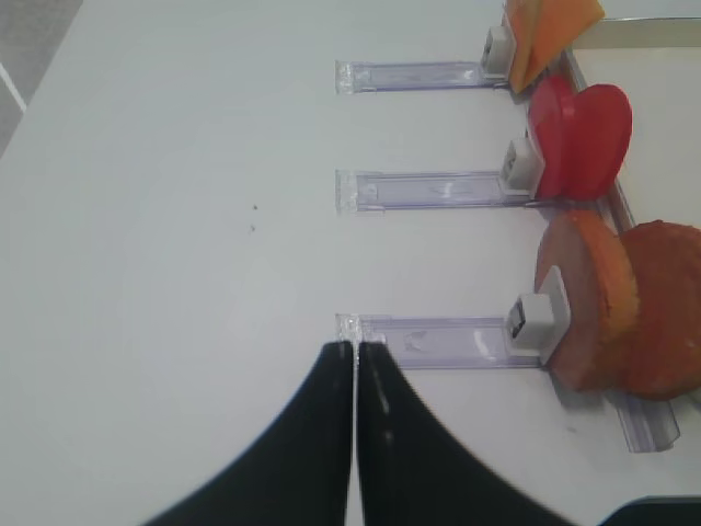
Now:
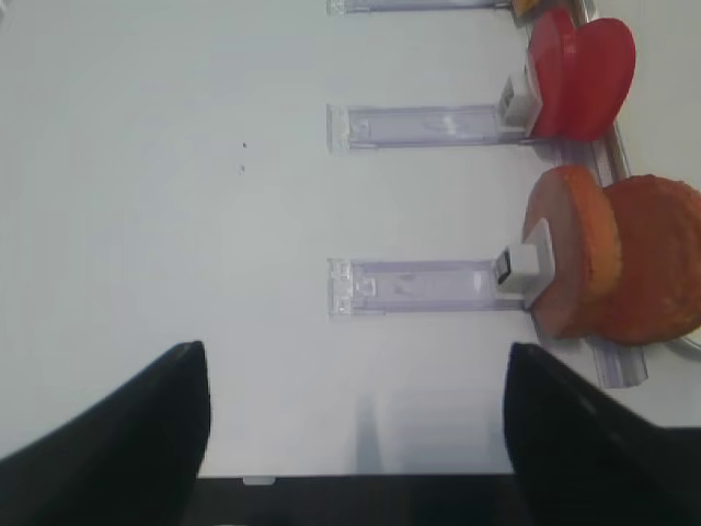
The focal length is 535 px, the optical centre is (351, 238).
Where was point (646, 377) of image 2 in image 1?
[678, 435]
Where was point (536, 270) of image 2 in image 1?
[550, 319]
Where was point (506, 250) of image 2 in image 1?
[518, 301]
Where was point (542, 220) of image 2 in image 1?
[553, 268]
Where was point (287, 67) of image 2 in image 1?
[298, 139]
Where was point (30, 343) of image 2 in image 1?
[23, 401]
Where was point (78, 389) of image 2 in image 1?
[68, 450]
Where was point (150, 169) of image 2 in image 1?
[161, 230]
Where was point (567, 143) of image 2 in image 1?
[572, 204]
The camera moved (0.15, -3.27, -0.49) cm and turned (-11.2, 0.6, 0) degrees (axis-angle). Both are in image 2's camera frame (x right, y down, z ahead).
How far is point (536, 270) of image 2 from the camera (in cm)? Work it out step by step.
Same point in image 1: (550, 319)
Lens distortion: small
Corrected for the turn = (550, 319) rotated by (11.2, -0.6, 0) degrees = (542, 214)
Parallax in y = 214 − 270 = -56 px
Pixels from centre = 214 − 238 = -24 px
Depth = (focal length × move down − pixels from centre × move ahead) / parallax = (535 × (-3.27) − (-24) × (-0.49)) / (-56) = (-1749.45 − 11.76) / (-56) = -1761.21 / (-56) = 31.5 cm
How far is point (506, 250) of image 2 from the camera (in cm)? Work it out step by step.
Same point in image 1: (518, 301)
Lens distortion: small
Corrected for the turn = (518, 301) rotated by (11.2, -0.6, 0) degrees = (511, 196)
Parallax in y = 196 − 250 = -54 px
Pixels from centre = 196 − 238 = -42 px
Depth = (focal length × move down − pixels from centre × move ahead) / parallax = (535 × (-3.27) − (-42) × (-0.49)) / (-54) = (-1749.45 − 20.58) / (-54) = -1770.03 / (-54) = 32.8 cm
